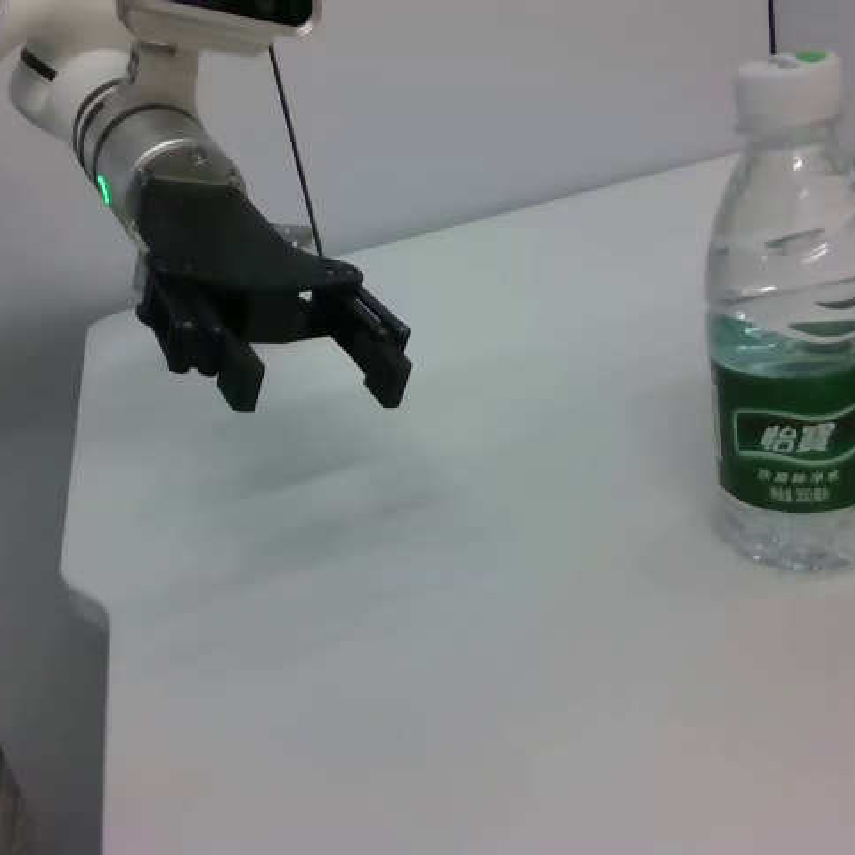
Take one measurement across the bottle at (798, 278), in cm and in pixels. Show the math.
True size ~ 17.9 cm
Edges: (798, 54), (798, 569)
Size in the image = 569 - 54 = 515 px
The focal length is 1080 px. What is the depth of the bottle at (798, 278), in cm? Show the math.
Distance from the camera = focal length * true size / size in the image = 1080 * 17.9 / 515 = 37.5 cm
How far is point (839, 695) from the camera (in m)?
0.343
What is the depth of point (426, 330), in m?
0.701
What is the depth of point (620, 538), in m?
0.444
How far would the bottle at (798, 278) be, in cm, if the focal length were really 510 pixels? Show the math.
Distance from the camera = focal length * true size / size in the image = 510 * 17.9 / 515 = 17.7 cm
